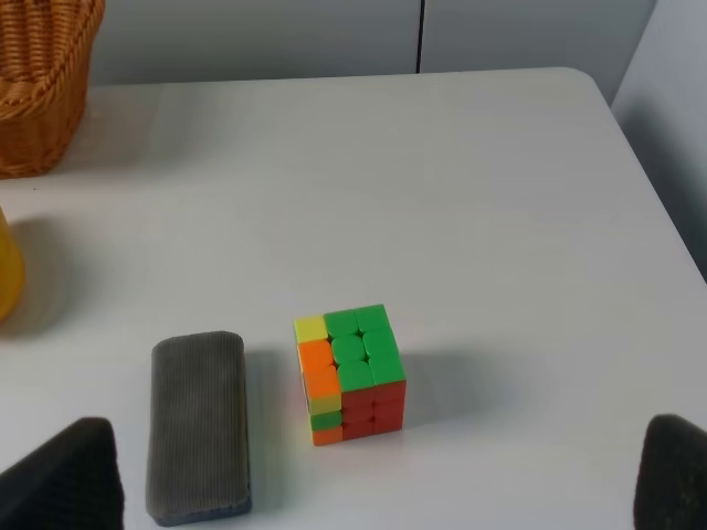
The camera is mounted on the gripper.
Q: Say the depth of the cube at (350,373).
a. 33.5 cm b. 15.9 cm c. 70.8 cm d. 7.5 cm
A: a
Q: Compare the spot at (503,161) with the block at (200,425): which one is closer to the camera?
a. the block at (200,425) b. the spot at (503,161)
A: a
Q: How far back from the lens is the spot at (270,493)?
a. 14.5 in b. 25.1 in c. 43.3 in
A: a
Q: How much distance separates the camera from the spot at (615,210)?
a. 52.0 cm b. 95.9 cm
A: a
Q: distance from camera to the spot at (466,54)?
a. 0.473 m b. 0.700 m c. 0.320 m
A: b
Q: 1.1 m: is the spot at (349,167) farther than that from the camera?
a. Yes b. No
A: b
